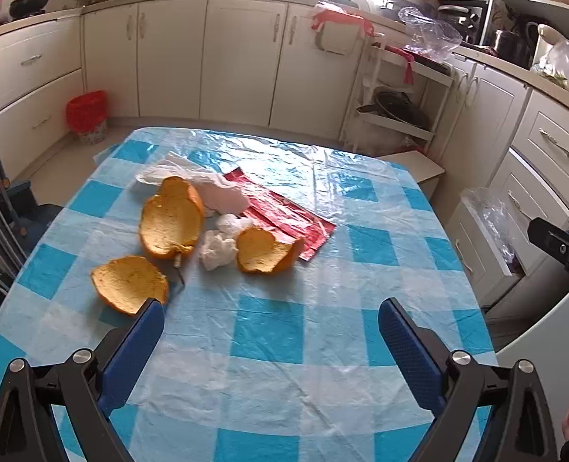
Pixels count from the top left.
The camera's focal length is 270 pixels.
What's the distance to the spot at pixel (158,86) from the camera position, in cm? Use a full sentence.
In this image, the depth of the spot at pixel (158,86) is roughly 113 centimetres.

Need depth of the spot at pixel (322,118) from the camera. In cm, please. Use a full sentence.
Along the camera's viewing axis, the spot at pixel (322,118) is 126 centimetres out.

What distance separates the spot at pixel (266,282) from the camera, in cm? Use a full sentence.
From the viewpoint of this photo, the spot at pixel (266,282) is 24 centimetres away.

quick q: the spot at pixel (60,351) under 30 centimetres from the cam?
Yes.

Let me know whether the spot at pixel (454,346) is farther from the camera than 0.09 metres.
Yes.

